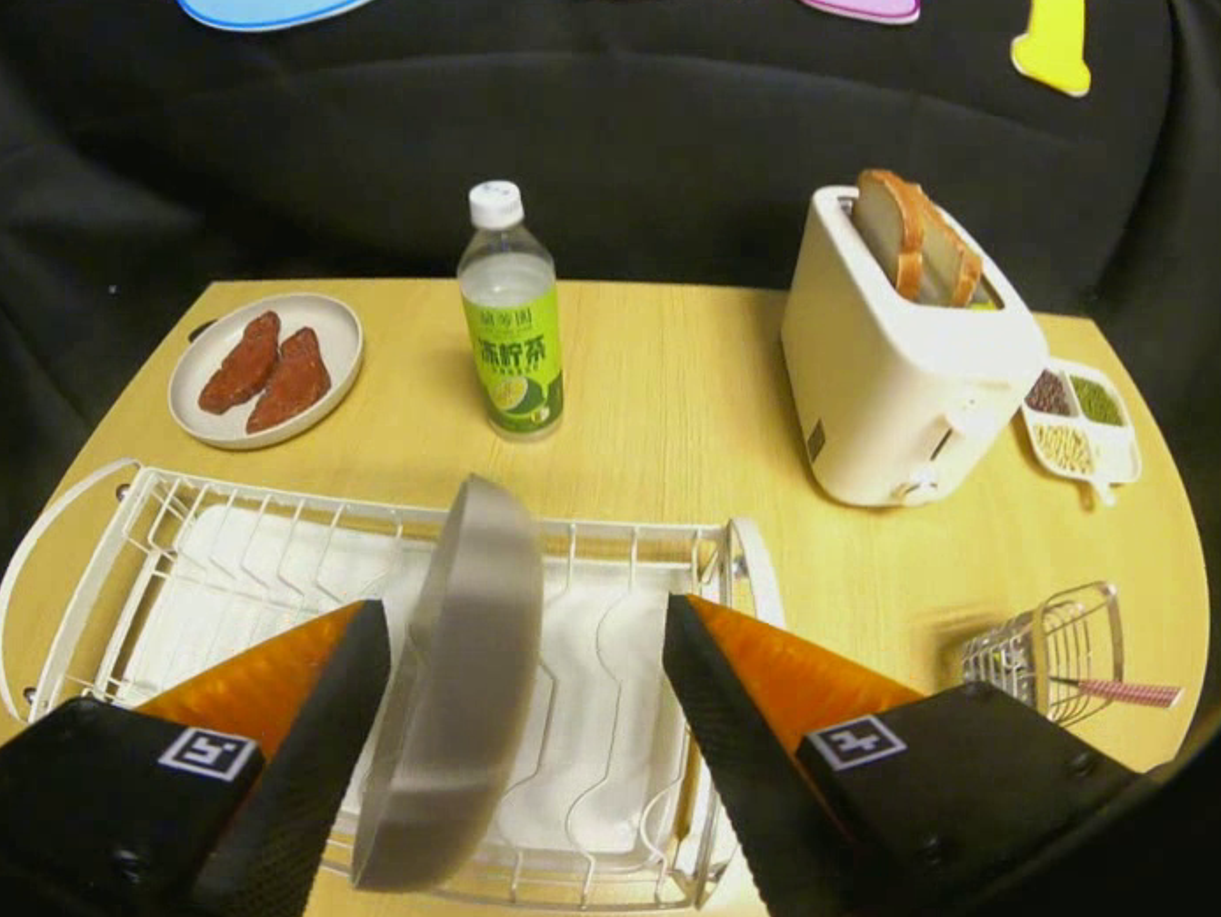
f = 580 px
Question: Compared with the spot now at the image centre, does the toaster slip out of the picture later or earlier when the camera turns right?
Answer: Later

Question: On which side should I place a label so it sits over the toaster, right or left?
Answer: Right

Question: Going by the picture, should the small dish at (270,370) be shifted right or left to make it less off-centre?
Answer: Right

